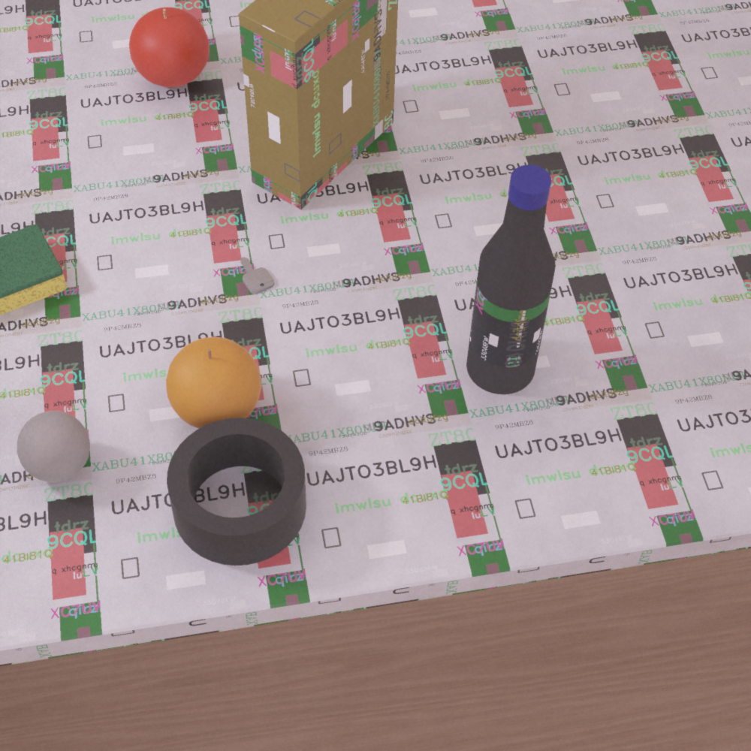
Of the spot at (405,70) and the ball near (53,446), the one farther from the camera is the spot at (405,70).
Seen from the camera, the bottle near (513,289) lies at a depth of 1.03 m.
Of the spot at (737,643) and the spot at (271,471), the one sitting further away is the spot at (737,643).
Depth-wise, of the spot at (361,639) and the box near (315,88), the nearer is the box near (315,88).
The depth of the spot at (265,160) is 1.24 m.
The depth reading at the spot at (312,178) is 1.25 m.
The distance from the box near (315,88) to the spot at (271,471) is 0.34 m.
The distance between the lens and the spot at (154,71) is 1.32 m.
